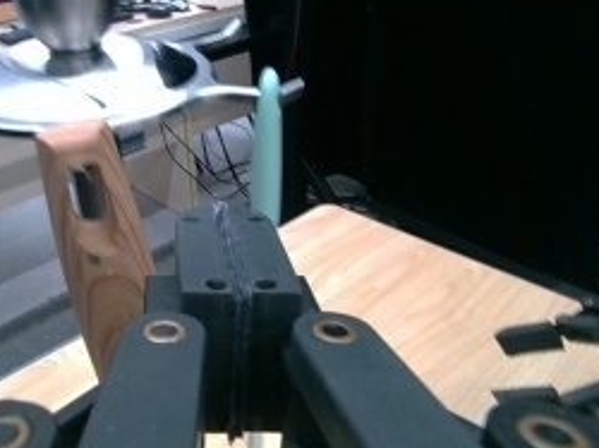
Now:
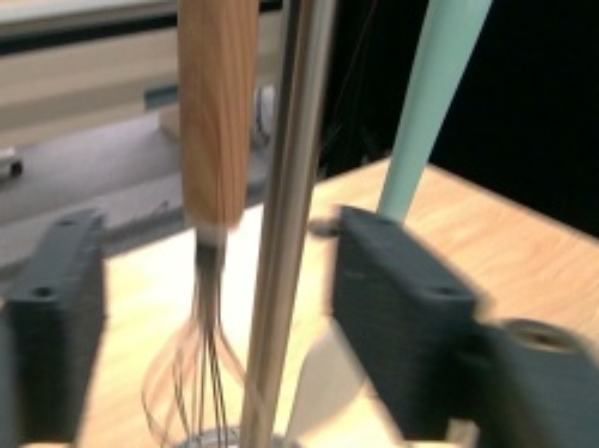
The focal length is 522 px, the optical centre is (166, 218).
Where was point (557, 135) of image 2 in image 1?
[479, 149]
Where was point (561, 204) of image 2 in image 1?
[495, 212]
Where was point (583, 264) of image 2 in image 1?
[494, 299]
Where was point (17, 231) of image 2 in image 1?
out of view
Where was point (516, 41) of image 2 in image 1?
[429, 66]
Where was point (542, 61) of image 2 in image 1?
[454, 82]
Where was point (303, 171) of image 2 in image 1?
moved
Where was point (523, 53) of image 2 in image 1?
[437, 77]
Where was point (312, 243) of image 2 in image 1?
hidden
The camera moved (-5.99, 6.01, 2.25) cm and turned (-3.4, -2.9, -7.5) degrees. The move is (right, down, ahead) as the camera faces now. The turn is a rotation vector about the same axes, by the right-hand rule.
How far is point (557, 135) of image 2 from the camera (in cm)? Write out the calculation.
Match in image 1: (479, 149)
Lens distortion: small
Without the rotation = (479, 149) rotated by (3.4, 2.9, 7.5) degrees = (527, 160)
Disparity in x = 527 − 557 = -30 px
Pixels from centre = 527 − 166 = 361 px
Depth = (focal length × move right − pixels from centre × move ahead) ÷ disparity = (522 × (-5.99) − 361 × 2.25) ÷ (-30) = (-3126.78 − 812.25) ÷ (-30) = -3939.03 ÷ (-30) = 131.3 cm
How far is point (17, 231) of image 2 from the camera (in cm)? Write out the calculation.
Match in image 1: out of view, so can't triangulate
Depth ≈ 169.3 cm
